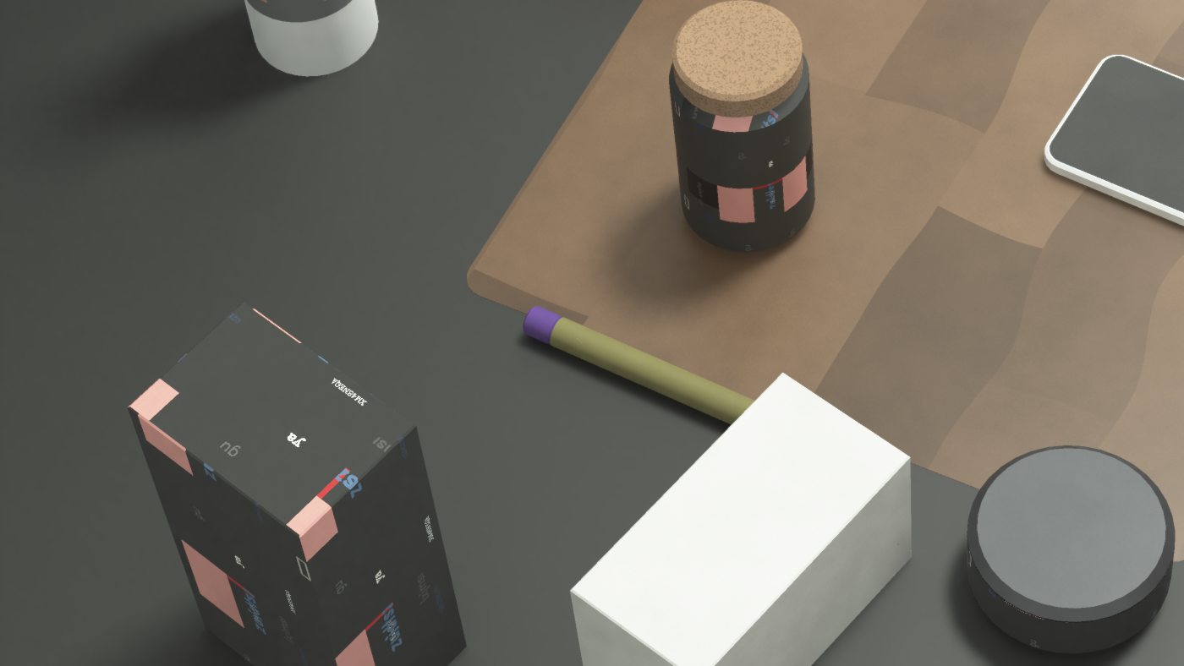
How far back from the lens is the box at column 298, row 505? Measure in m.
1.28
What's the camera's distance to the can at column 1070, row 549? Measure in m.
1.40
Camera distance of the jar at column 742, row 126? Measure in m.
1.46
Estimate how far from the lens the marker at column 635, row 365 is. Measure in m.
1.50
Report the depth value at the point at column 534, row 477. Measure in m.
1.49
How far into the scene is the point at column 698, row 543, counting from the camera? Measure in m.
1.37
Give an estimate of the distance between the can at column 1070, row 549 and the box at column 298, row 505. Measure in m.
0.33
